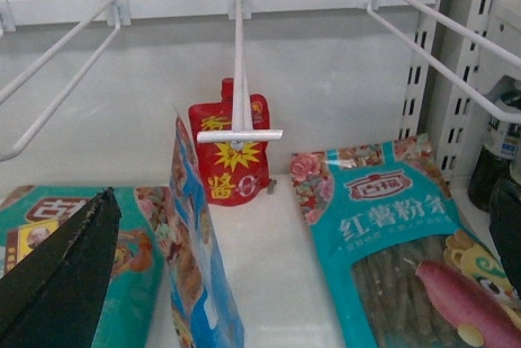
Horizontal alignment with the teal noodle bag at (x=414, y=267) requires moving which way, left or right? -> right
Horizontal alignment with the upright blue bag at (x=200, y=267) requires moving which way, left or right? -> left
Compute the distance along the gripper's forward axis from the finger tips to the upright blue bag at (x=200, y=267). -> 14.1 centimetres
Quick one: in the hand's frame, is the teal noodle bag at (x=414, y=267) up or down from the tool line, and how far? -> down by 28.8 centimetres
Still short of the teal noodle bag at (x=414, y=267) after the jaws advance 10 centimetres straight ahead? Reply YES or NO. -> YES
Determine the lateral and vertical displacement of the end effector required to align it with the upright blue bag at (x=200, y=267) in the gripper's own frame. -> left by 4.9 centimetres, down by 18.3 centimetres
